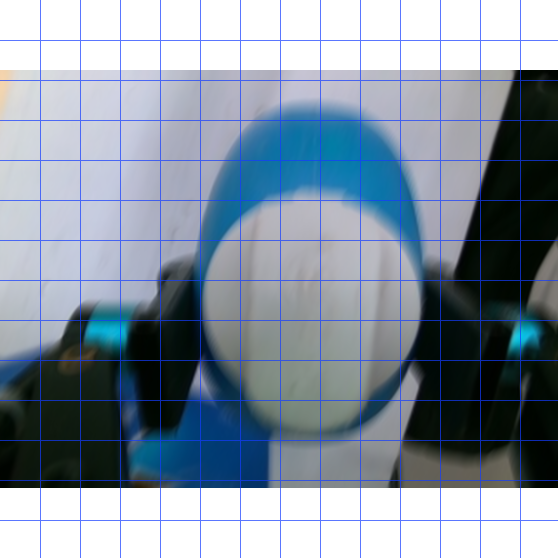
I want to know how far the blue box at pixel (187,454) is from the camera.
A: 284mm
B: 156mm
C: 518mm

A: 284mm

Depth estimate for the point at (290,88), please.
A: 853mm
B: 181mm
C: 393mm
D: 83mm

C: 393mm

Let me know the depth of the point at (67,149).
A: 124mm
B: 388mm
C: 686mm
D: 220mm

B: 388mm

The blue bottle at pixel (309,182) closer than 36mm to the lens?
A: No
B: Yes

A: No

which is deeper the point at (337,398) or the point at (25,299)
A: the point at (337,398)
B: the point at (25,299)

B: the point at (25,299)

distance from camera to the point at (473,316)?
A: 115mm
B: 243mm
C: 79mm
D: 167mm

C: 79mm

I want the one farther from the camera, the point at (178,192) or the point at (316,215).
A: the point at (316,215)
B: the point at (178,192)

B: the point at (178,192)

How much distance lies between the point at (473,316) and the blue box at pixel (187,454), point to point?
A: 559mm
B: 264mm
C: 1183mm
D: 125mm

B: 264mm

